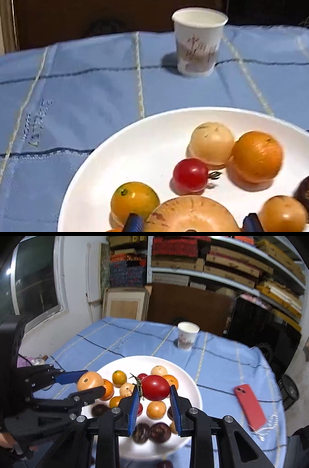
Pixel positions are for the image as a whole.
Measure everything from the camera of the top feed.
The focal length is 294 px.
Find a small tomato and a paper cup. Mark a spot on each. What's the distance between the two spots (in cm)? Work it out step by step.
Small tomato: at (191, 175), depth ≈ 23.8 cm
Paper cup: at (199, 40), depth ≈ 35.7 cm
Difference across the image ≈ 16.1 cm
Depth difference = 35.7 - 23.8 = 11.9 cm
Total distance = √(difference across the image² + depth difference²) = √(16.1² + 11.9²) = 20.0 cm
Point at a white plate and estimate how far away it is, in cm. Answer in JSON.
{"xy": [96, 198], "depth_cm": 21.9}
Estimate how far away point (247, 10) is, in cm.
110.7
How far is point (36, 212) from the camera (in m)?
0.230
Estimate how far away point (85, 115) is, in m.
0.328
